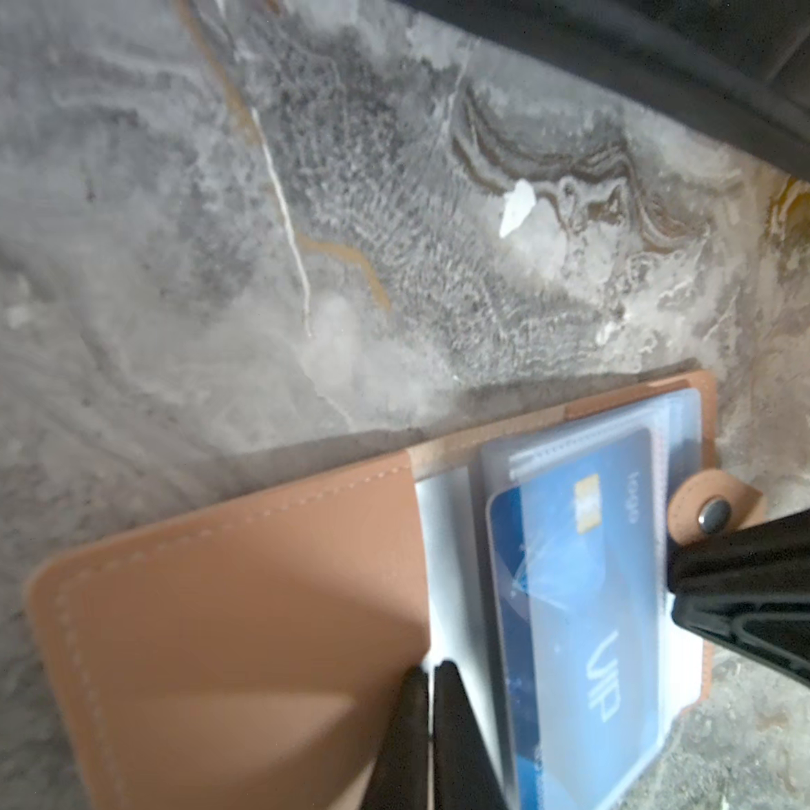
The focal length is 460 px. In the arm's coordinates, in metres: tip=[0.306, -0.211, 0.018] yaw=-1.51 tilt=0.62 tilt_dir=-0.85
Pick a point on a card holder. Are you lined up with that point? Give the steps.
Card holder: at (247, 609)
Going straight down, the gripper lands at: (407, 674)
Gap right in the picture ≈ -0.034 m
Gap up in the picture ≈ 0.025 m
Picture right, in the arm's axes = (cos(yaw), sin(yaw)) = (cos(-1.51), sin(-1.51)) = (0.061, -0.998)
Picture up, in the arm's axes = (-sin(yaw), cos(yaw)) = (0.998, 0.061)
Move = gap right × picture right + gap up × picture up = -0.034 × (0.061, -0.998) + 0.025 × (0.998, 0.061) = (0.023, 0.035) m
New position = tip + move = (0.306, -0.211) + (0.023, 0.035) = (0.329, -0.176) m
Distance to move = √(0.023² + 0.035²) = 0.042 m
Lined up (within 0.02 m)? 0.042 ≥ 0.02, so no
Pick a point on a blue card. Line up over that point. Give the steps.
Blue card: at (577, 609)
Going straight down, the gripper lands at: (407, 674)
Gap right in the picture ≈ 0.037 m
Gap up in the picture ≈ 0.010 m
Picture right, in the arm's axes = (cos(yaw), sin(yaw)) = (cos(-1.51), sin(-1.51)) = (0.061, -0.998)
Picture up, in the arm's axes = (-sin(yaw), cos(yaw)) = (0.998, 0.061)
Move = gap right × picture right + gap up × picture up = 0.037 × (0.061, -0.998) + 0.010 × (0.998, 0.061) = (0.012, -0.036) m
New position = tip + move = (0.306, -0.211) + (0.012, -0.036) = (0.318, -0.247) m
Distance to move = √(0.012² + (-0.036)²) = 0.038 m
Lined up already (within 0.02 m)? 0.038 ≥ 0.02, so no
